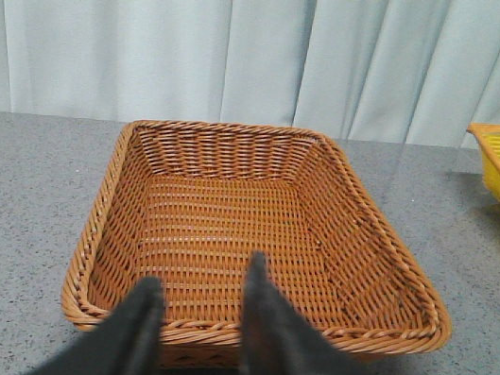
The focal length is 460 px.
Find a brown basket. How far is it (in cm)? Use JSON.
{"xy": [196, 196], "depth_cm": 51.0}
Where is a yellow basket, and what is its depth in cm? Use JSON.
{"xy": [494, 137], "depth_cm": 58.3}
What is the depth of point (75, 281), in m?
0.284
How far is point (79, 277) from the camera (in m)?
0.290
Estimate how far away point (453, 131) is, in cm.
74.3
